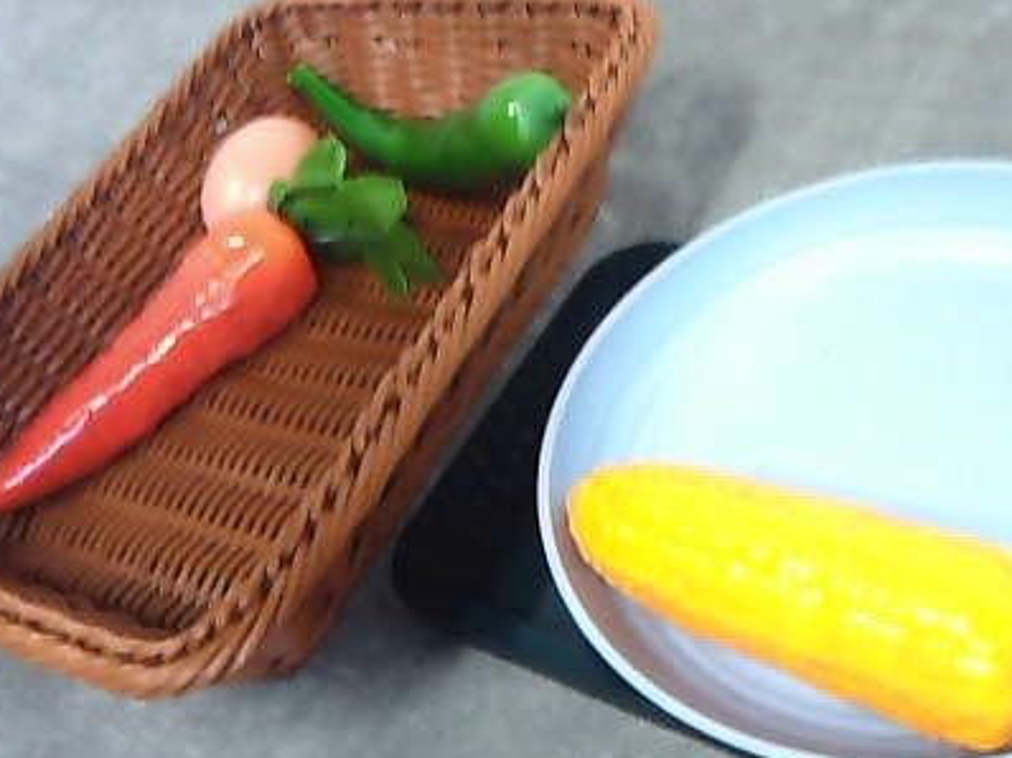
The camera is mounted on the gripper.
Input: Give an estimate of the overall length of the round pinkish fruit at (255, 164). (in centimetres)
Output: 5.1
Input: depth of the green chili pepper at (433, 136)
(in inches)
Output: 16.1
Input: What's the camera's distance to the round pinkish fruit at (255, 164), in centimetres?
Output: 41.7
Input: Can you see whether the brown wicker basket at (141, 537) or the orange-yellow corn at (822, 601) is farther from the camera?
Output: brown wicker basket
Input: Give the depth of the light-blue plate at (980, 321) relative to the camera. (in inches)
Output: 13.3
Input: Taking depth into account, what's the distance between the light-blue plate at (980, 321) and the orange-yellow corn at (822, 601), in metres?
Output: 0.127
